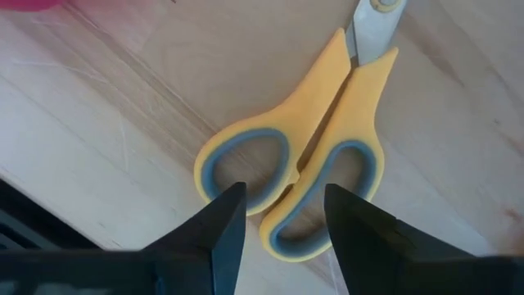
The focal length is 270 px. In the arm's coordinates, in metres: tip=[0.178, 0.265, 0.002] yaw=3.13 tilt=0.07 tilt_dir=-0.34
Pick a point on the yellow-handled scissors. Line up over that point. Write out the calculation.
Yellow-handled scissors: pixel (290, 122)
Spot straight below the gripper: (286, 189)
Error right in the image ≈ 0.001 m
Error up in the image ≈ 0.029 m
Image right, in the arm's axes = (cos(yaw), sin(yaw)) = (cos(3.13), sin(3.13)) = (-1.000, 0.012)
Image up, in the arm's axes = (-sin(yaw), cos(yaw)) = (-0.012, -1.000)
Move = error right × image right + error up × image up = 0.001 × (-1.000, 0.012) + 0.029 × (-0.012, -1.000) = (-0.001, -0.029) m
Goal = tip + move = (0.178, 0.265) + (-0.001, -0.029) = (0.177, 0.236) m
Distance to move = √((-0.001)² + (-0.029)²) = 0.029 m
Already lined up (within 0.02 m)? 0.029 ≥ 0.02, so no
